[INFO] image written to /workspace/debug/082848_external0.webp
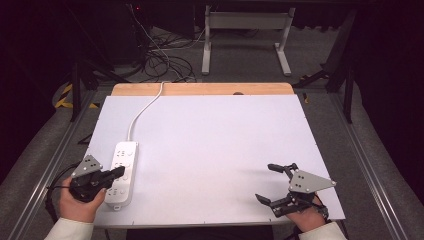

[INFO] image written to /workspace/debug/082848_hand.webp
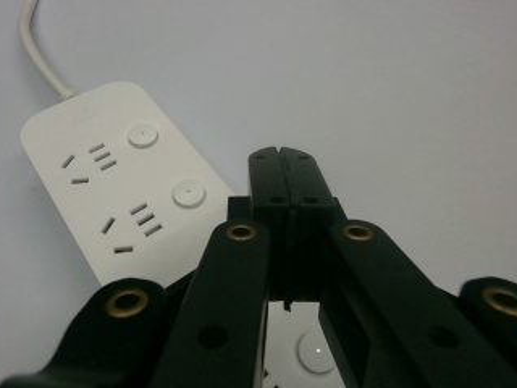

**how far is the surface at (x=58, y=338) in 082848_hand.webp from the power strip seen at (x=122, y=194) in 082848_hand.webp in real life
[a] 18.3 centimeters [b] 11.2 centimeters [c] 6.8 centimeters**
[c] 6.8 centimeters

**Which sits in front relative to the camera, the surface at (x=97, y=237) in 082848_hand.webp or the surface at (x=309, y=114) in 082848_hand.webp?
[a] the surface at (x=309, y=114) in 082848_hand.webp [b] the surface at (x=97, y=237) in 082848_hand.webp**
[b] the surface at (x=97, y=237) in 082848_hand.webp

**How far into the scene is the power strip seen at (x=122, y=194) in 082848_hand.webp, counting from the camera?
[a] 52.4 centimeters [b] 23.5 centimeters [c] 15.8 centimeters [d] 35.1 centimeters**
[c] 15.8 centimeters

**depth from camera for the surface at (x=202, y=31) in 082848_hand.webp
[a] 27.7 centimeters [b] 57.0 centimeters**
[a] 27.7 centimeters

